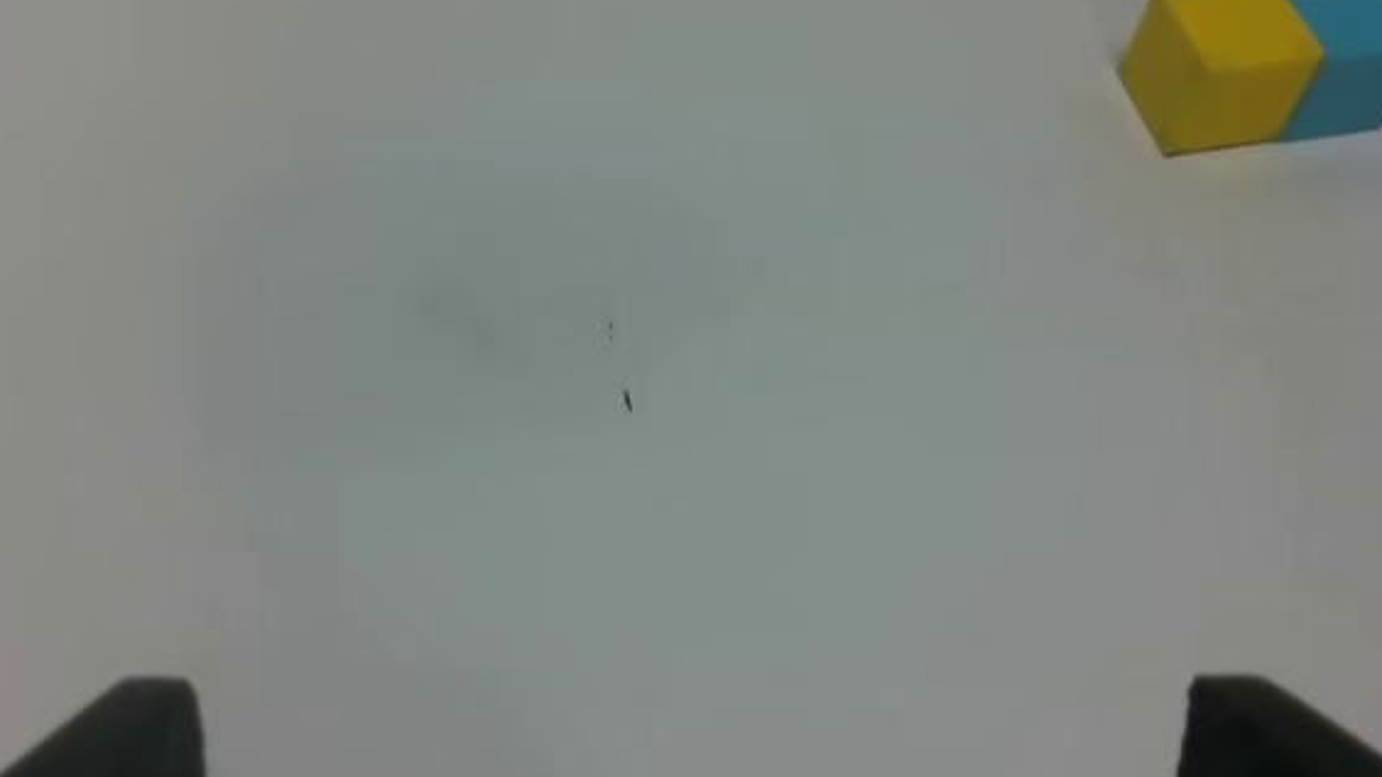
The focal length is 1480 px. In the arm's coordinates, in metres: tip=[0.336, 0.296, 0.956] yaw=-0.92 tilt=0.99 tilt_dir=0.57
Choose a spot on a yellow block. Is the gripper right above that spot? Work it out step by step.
Yellow block: pixel (1221, 62)
Where the gripper would land: below the image
Gap right in the image: about 0.186 m
Gap up in the image: about 0.273 m
Image right, in the arm's axes = (cos(yaw), sin(yaw)) = (cos(-0.92), sin(-0.92)) = (0.606, -0.796)
Image up, in the arm's axes = (-sin(yaw), cos(yaw)) = (0.796, 0.606)
Move = gap right * image right + gap up * image up = 0.186 * (0.606, -0.796) + 0.273 * (0.796, 0.606) = (0.330, 0.017) m
Target = tip + move = (0.336, 0.296) + (0.330, 0.017) = (0.666, 0.313) m
Length of the move = sqrt(0.330^2 + 0.017^2) = 0.330 m
Lined up (within 0.02 m)? 0.330 >= 0.02, so no
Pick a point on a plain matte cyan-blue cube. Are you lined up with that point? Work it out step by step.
Plain matte cyan-blue cube: pixel (1373, 35)
Where the gripper would land: below the image
Gap right in the image: about 0.234 m
Gap up in the image: about 0.286 m
Image right, in the arm's axes = (cos(yaw), sin(yaw)) = (cos(-0.92), sin(-0.92)) = (0.606, -0.796)
Image up, in the arm's axes = (-sin(yaw), cos(yaw)) = (0.796, 0.606)
Move = gap right * image right + gap up * image up = 0.234 * (0.606, -0.796) + 0.286 * (0.796, 0.606) = (0.369, -0.013) m
Target = tip + move = (0.336, 0.296) + (0.369, -0.013) = (0.705, 0.283) m
Length of the move = sqrt(0.369^2 + (-0.013)^2) = 0.369 m
Lined up (within 0.02 m)? 0.369 >= 0.02, so no
